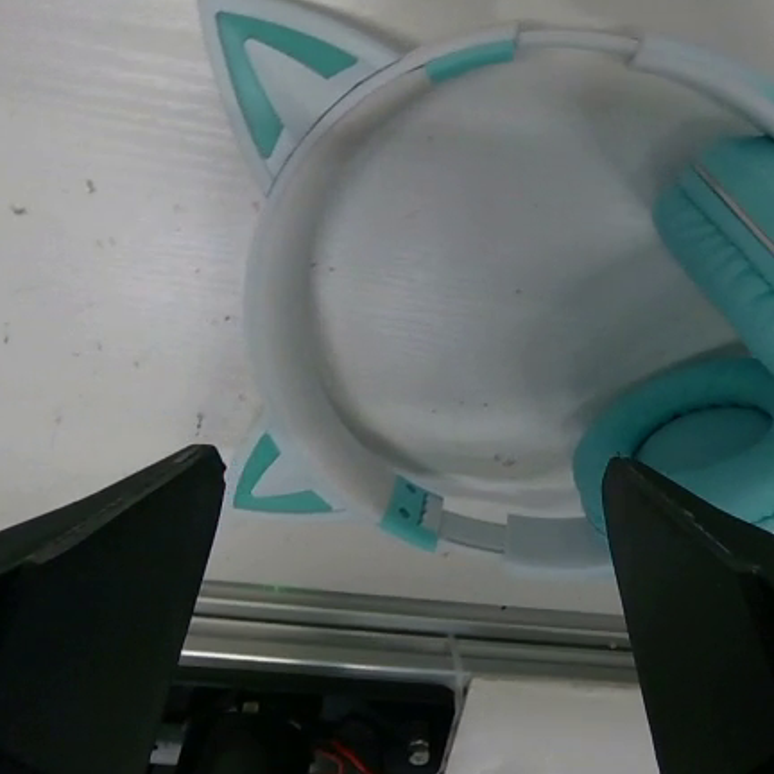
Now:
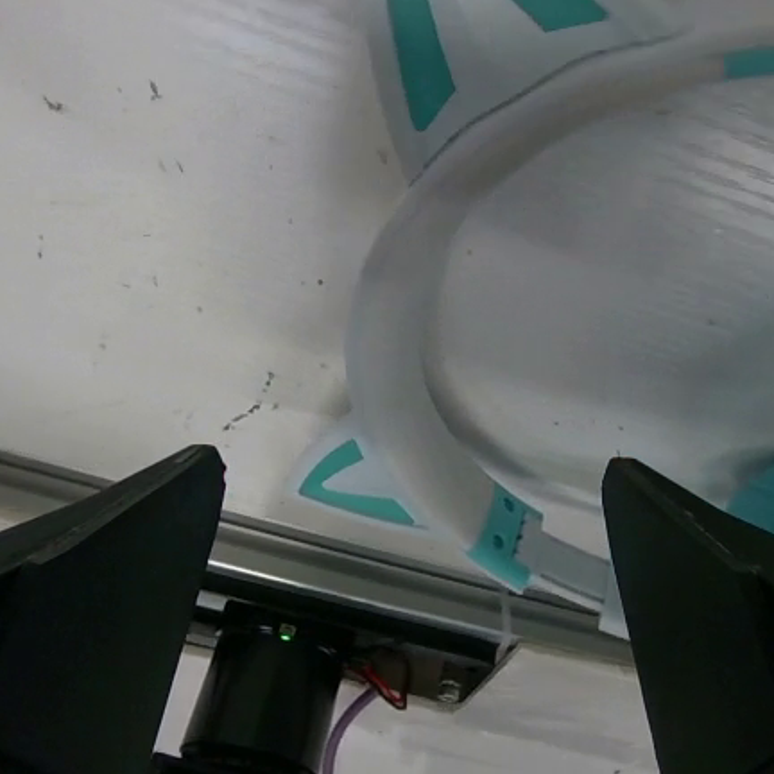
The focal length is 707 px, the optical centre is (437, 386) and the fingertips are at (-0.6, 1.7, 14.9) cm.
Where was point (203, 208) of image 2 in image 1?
[132, 272]
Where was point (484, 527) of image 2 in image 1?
[390, 501]
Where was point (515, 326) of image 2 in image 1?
[380, 328]
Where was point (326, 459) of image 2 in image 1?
[251, 462]
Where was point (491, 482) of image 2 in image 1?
[395, 474]
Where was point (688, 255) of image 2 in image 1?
[482, 237]
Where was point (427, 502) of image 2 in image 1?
[340, 484]
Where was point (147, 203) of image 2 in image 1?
[89, 276]
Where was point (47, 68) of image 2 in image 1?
[16, 182]
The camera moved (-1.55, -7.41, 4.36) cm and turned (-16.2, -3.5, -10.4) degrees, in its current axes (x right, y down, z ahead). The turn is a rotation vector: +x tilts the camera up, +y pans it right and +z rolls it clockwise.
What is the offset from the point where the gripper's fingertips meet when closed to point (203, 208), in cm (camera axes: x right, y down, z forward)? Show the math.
Same point in image 1: (132, 272)
Lens distortion: small
With the camera's turn undone = (132, 272) rotated by (16.2, 3.5, 10.4) degrees = (200, 2)
Parallax in y = 2 - 208 = -206 px
Pixels from centre = 2 - 386 = -384 px
Depth = (focal length * move down - pixels from centre * move ahead) / parallax = (707 * (-7.41) - (-384) * 4.36) / (-206) = (-5238.87 - (-1674.24)) / (-206) = -3564.63 / (-206) = 17.3 cm
Right of the camera = (x - centre x) * depth / focal length = (203 - 437) * 17.3 / 707 = -5.7 cm
Down from the camera = (y - centre y) * depth / focal length = (208 - 386) * 17.3 / 707 = -4.4 cm
Offset = (right, down, depth) - fingertips = (-5.7, -4.4, 17.3) - (-0.6, 1.7, 14.9) = (-5.1, -6.1, 2.4) cm
Between the fingers? no
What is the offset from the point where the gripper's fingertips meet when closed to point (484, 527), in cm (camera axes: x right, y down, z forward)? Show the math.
Same point in image 1: (390, 501)
Lens distortion: small
With the camera's turn undone = (390, 501) rotated by (16.2, 3.5, 10.4) degrees = (432, 294)
Parallax in y = 294 - 527 = -233 px
Pixels from centre = 294 - 386 = -92 px
Depth = (focal length * move down - pixels from centre * move ahead) / parallax = (707 * (-7.41) - (-92) * 4.36) / (-233) = (-5238.87 - (-401.12)) / (-233) = -4837.75 / (-233) = 20.8 cm
Right of the camera = (x - centre x) * depth / focal length = (484 - 437) * 20.8 / 707 = 1.4 cm
Down from the camera = (y - centre y) * depth / focal length = (527 - 386) * 20.8 / 707 = 4.1 cm
Offset = (right, down, depth) - fingertips = (1.4, 4.1, 20.8) - (-0.6, 1.7, 14.9) = (2.0, 2.4, 5.9) cm
Between the fingers? no
